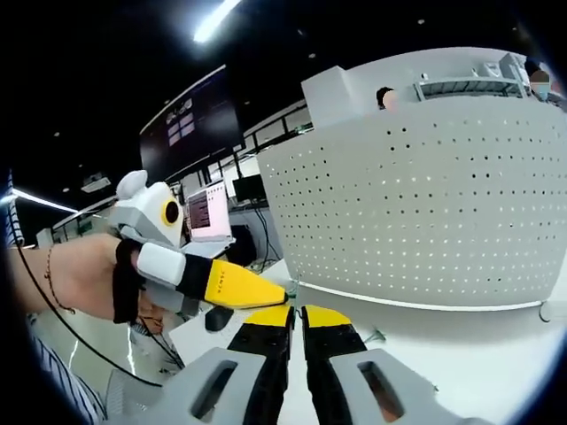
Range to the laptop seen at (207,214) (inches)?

29.5 in

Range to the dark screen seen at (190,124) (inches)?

22.0 in

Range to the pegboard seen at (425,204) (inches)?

9.4 in

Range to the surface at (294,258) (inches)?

19.3 in

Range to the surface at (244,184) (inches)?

109.5 in

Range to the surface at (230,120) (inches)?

20.5 in

